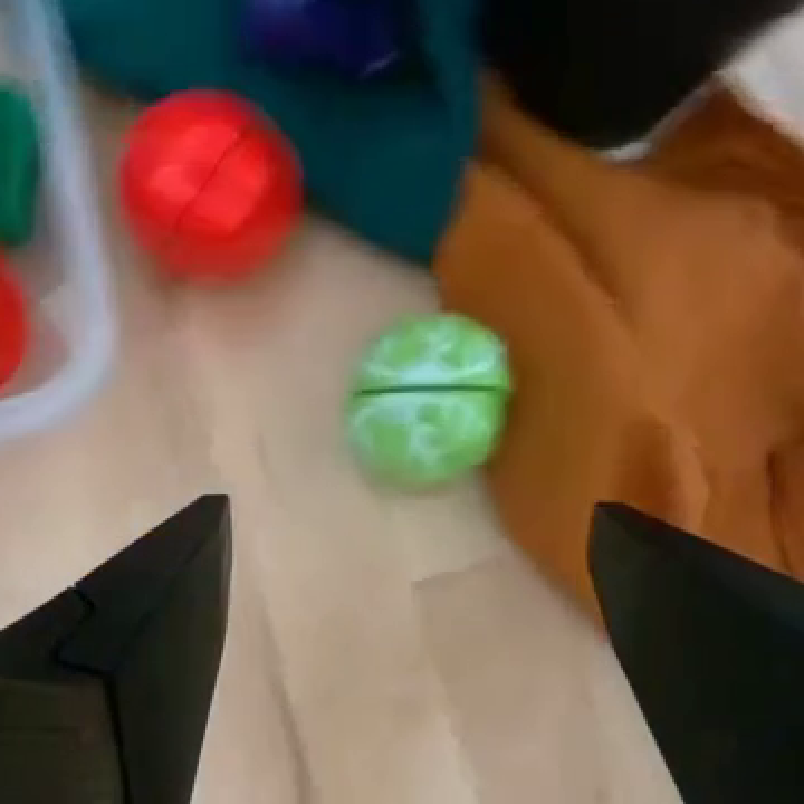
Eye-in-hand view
Should a planner that only sees the left half of the picture be able to grasp the red pepper at (213, 179)?
A: yes B: no
A
Rotate the picture 90 degrees clockwise. Does the red pepper at (213, 179) end up below or above the green cabbage?
A: below B: above
B
With image rows numbered from the top starting at zero, is the row number of the red pepper at (213, 179) smaller than that of the green cabbage?
A: yes B: no
A
